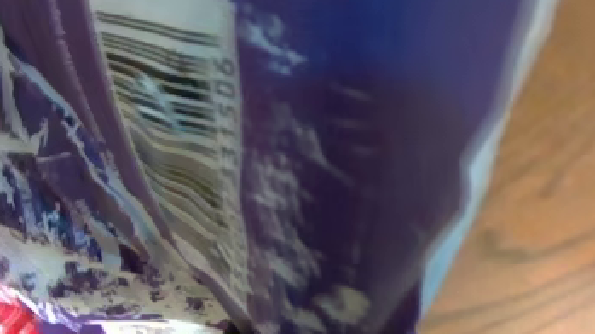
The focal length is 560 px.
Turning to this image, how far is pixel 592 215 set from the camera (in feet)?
1.211

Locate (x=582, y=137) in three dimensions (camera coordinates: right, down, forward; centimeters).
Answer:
(18.0, -1.9, 35.1)

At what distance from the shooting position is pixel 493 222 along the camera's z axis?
0.334 m

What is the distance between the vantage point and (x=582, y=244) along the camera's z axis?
0.371m

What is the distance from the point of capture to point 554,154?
34.5cm

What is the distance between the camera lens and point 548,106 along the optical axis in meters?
0.334

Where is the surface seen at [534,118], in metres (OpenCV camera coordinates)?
(0.142, -0.029, 0.331)

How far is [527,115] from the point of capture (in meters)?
0.330

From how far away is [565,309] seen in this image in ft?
1.230

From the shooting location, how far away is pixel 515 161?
1.090ft

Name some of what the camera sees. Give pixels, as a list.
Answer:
- barcode (167, 120)
- purple packet (259, 84)
